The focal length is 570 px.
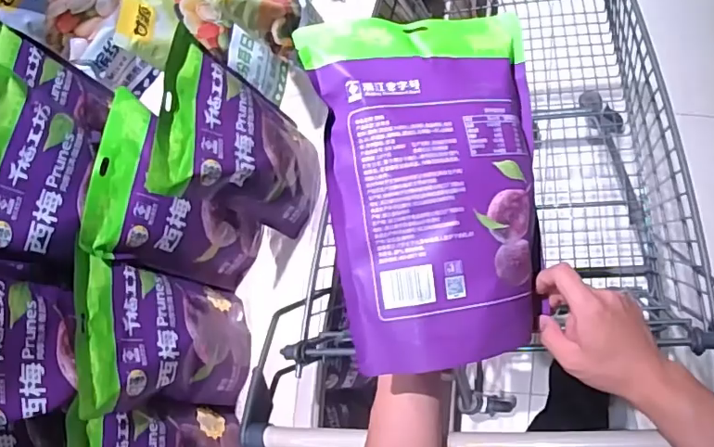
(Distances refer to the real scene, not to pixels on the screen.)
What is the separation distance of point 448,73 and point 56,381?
19.79 inches

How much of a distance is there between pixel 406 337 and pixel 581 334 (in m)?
0.14

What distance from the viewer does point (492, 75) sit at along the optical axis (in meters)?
0.46

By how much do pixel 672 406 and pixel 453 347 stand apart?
0.18 meters

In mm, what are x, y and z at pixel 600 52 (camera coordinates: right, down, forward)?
(450, -352, 1005)

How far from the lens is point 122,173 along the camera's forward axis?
2.038 ft

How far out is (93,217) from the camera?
0.60m

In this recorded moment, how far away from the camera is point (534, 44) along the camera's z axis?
1060mm

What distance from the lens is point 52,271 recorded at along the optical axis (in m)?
0.59

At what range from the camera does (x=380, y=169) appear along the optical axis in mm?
427

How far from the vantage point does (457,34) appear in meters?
0.47

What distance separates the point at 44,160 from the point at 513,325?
1.713 feet

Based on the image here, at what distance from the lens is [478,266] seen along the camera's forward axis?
0.42 meters

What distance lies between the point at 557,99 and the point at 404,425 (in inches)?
30.31

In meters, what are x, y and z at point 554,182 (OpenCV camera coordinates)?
(0.352, -0.080, 0.990)

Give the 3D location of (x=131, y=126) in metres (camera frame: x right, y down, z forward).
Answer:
(-0.269, -0.122, 0.635)

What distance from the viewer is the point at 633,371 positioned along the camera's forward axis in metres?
0.40
